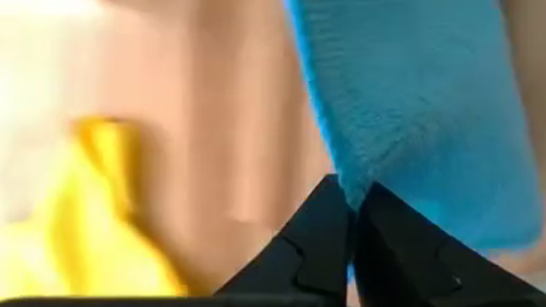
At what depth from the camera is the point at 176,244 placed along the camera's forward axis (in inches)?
12.52

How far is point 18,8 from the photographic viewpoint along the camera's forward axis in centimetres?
39.0

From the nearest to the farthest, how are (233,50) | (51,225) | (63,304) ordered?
(63,304)
(233,50)
(51,225)

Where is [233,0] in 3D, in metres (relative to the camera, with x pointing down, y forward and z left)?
(-0.089, 0.278, 0.023)

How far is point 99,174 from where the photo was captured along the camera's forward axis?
0.324 metres

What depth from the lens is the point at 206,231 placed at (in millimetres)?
304

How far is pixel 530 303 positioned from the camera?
0.038m

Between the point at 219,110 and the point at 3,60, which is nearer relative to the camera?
the point at 219,110

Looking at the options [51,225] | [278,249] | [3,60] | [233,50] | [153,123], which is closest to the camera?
[278,249]

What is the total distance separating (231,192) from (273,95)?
6.4 centimetres

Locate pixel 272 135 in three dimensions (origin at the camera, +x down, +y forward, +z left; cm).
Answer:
(-1.0, 27.2, 0.0)

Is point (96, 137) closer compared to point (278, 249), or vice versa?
point (278, 249)

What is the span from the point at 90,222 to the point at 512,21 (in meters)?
0.277

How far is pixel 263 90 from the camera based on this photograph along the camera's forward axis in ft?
0.895

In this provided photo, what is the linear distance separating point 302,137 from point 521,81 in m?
0.112

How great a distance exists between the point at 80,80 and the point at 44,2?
2.85 inches

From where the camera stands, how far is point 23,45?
15.35 inches

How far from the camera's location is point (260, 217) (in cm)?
28.2

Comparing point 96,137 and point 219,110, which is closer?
point 219,110

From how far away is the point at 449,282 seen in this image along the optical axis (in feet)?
0.199

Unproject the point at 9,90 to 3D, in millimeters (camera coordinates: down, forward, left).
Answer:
(-51, 404, 211)

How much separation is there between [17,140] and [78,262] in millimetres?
131
